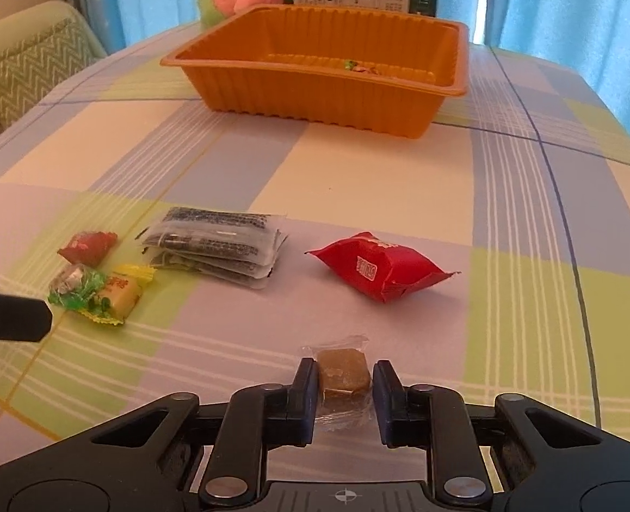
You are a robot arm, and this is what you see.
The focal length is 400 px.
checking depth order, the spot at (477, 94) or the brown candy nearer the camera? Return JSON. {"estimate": "brown candy"}
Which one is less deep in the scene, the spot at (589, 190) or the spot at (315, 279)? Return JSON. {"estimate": "spot at (315, 279)"}
